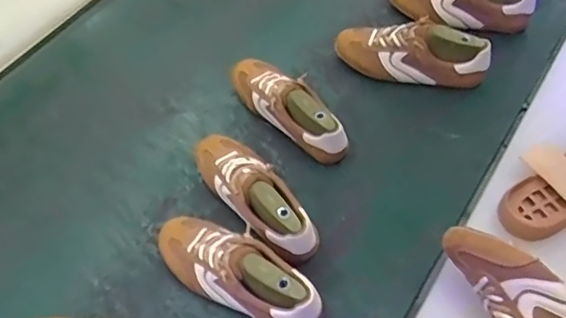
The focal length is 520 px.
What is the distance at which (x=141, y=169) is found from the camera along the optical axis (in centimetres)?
85.7

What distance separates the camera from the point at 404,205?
79.3cm

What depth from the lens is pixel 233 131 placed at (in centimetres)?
89.8

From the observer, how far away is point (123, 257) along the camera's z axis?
0.78 meters

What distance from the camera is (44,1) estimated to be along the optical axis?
43.99 inches

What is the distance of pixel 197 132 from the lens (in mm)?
900

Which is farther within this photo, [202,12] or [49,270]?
[202,12]

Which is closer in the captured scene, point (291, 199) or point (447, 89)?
point (291, 199)

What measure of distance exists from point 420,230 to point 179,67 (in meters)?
0.57

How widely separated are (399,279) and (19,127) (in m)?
0.70

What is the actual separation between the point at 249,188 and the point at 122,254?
0.730 ft

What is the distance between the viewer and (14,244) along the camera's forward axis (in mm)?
799

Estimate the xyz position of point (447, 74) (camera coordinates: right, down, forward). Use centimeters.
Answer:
(28.0, -14.4, 86.3)

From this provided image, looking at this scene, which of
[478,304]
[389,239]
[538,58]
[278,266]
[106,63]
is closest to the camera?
[478,304]

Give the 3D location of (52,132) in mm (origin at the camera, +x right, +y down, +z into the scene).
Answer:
(-398, -46, 927)

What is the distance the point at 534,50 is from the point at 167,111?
688mm

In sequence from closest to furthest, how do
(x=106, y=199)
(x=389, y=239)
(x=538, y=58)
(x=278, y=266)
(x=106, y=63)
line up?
(x=278, y=266) < (x=389, y=239) < (x=106, y=199) < (x=538, y=58) < (x=106, y=63)

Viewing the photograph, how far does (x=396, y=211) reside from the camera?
0.77 metres

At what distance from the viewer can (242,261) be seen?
0.65m

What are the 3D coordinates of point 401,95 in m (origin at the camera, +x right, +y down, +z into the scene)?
(0.208, -0.110, 0.892)

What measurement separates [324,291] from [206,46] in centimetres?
56.7

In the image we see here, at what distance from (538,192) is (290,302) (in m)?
0.36

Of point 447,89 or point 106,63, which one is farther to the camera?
point 106,63
